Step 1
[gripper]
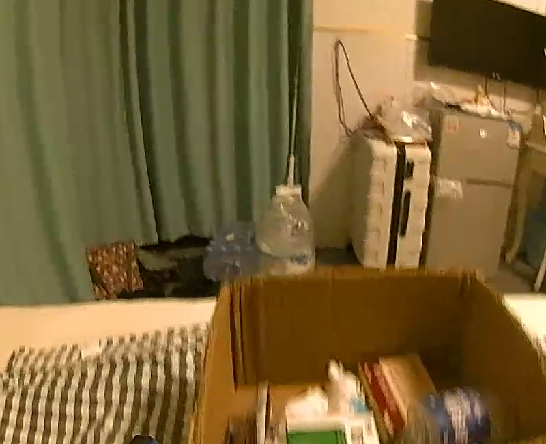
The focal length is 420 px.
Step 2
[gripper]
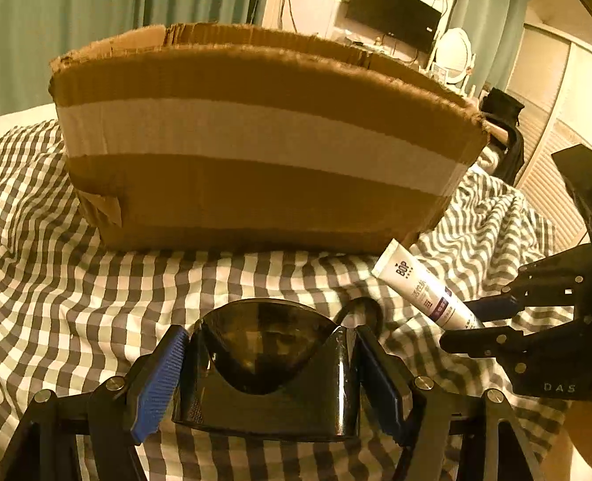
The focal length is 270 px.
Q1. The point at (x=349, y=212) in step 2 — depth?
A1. 0.6ft

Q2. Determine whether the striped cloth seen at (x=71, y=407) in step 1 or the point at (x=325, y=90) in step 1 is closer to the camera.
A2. The striped cloth seen at (x=71, y=407) in step 1

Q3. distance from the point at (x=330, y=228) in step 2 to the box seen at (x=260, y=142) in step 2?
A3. 0.3ft

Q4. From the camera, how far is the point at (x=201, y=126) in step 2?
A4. 0.4ft

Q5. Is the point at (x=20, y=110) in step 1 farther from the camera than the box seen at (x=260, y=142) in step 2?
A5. Yes

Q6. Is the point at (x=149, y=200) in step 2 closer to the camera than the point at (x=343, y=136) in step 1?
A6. Yes

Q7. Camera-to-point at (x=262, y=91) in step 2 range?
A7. 0.4ft

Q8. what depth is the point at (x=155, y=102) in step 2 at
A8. 0.3ft

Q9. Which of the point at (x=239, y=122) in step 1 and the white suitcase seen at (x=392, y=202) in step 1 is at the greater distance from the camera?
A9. The point at (x=239, y=122) in step 1

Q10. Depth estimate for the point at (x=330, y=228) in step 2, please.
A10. 0.6ft

